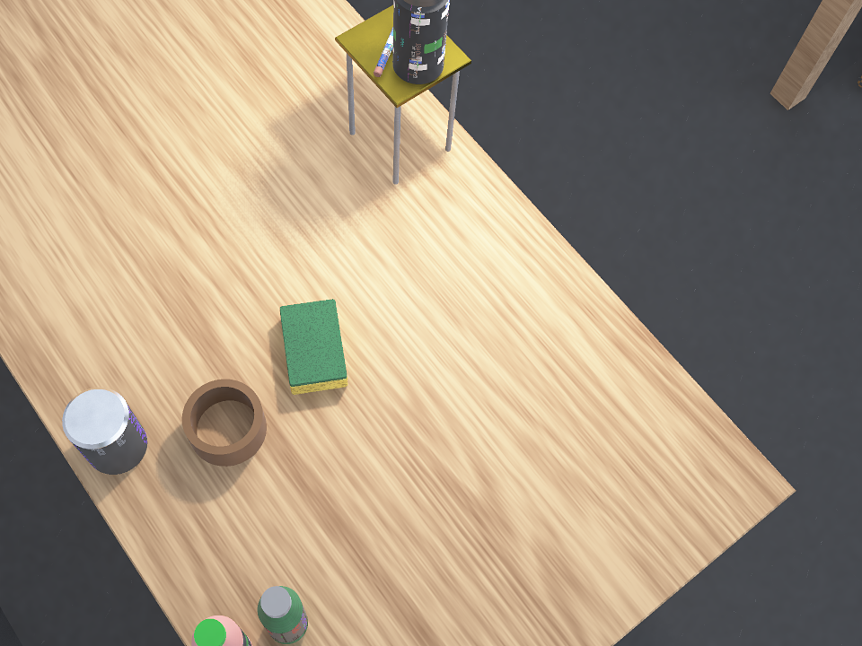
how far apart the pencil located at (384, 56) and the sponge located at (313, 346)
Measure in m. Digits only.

0.37

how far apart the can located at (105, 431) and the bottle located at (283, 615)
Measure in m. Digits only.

0.30

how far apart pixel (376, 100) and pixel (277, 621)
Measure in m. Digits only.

0.77

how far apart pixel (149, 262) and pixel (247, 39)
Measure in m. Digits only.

0.40

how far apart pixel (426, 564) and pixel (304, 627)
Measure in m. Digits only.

0.16

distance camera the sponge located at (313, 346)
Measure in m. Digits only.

1.26

